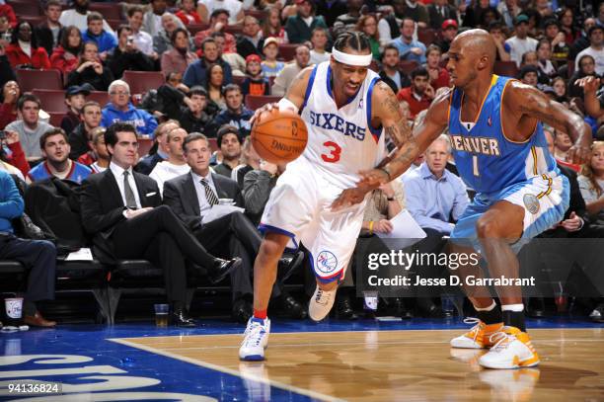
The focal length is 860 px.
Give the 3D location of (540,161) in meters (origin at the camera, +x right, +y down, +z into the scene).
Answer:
(1.46, -0.24, 5.27)

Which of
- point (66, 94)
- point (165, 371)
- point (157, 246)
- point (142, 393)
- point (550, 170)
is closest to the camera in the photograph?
point (142, 393)

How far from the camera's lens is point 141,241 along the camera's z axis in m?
7.33

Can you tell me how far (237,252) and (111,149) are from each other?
4.92 ft

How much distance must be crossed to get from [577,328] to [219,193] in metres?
3.37

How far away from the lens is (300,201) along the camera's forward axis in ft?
16.8

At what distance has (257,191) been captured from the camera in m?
7.80

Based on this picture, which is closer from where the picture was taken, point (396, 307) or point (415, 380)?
point (415, 380)

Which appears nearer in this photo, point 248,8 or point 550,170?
point 550,170

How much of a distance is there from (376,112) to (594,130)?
21.6 feet

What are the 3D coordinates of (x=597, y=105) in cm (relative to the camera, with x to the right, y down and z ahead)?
(377, -122, 1099)

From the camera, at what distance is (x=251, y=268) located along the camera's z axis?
749cm

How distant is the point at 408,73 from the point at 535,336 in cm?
767

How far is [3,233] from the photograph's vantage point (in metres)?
7.03

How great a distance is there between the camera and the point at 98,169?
8.25m

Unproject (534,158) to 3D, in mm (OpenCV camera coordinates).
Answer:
(1416, -259, 5258)

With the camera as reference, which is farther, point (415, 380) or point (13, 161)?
point (13, 161)

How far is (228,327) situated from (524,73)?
7757 millimetres

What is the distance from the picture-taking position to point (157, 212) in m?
7.30

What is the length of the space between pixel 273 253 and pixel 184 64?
7.44 meters

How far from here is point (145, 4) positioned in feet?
45.7

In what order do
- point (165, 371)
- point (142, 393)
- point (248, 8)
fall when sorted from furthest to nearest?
point (248, 8) > point (165, 371) > point (142, 393)

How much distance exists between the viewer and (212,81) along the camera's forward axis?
1120cm
